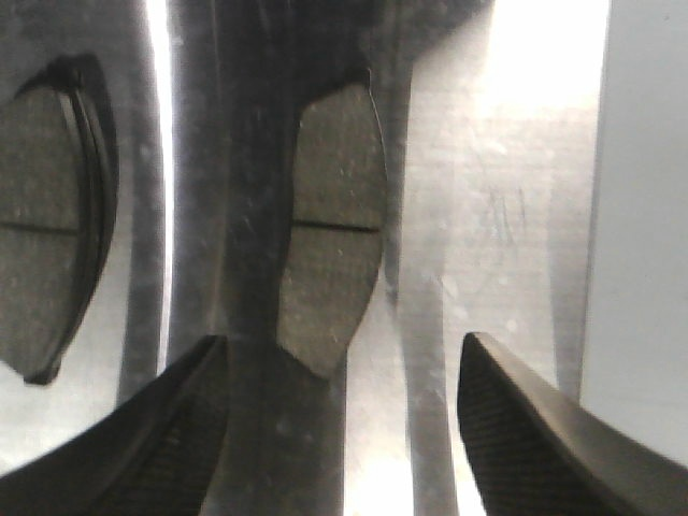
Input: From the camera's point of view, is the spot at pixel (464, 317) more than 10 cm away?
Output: Yes.
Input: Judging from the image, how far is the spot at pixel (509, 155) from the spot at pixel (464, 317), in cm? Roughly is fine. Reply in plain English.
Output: Measured point to point, the spot at pixel (509, 155) and the spot at pixel (464, 317) are 6 cm apart.
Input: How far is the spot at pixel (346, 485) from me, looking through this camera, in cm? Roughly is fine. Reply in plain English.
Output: The camera depth at the spot at pixel (346, 485) is 21 cm.
